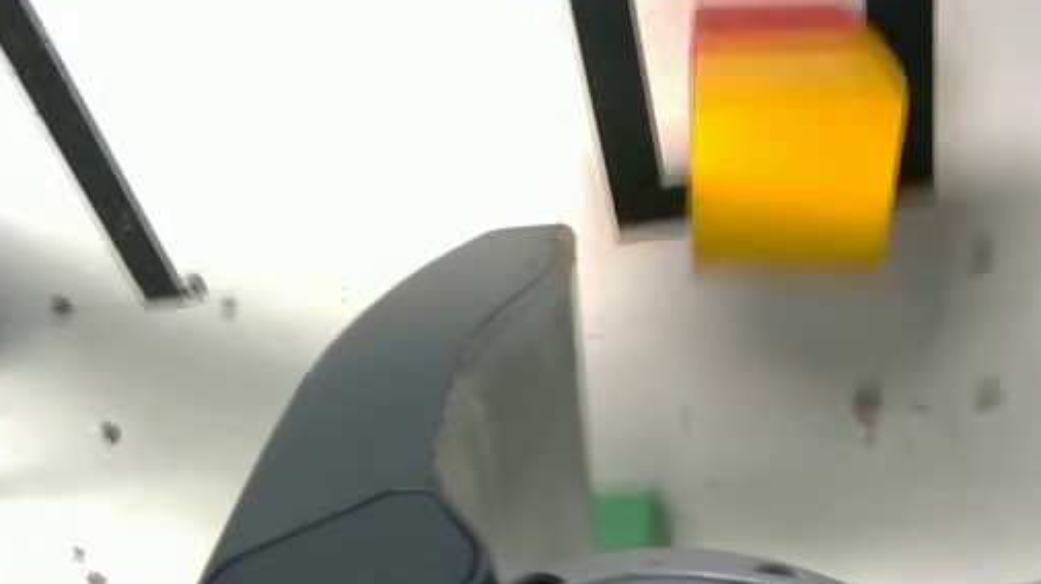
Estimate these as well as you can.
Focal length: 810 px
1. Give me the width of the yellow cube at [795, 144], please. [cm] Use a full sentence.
The true width of the yellow cube at [795, 144] is 4.3 centimetres.
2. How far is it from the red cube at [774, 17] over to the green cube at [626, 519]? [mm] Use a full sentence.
The red cube at [774, 17] and the green cube at [626, 519] are 195 millimetres apart.
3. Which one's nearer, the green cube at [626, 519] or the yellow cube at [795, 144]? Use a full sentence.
Comparing the green cube at [626, 519] and the yellow cube at [795, 144], the smaller distance from the camera belongs to the yellow cube.
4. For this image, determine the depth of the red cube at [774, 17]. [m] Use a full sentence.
The depth of the red cube at [774, 17] is 0.214 metres.
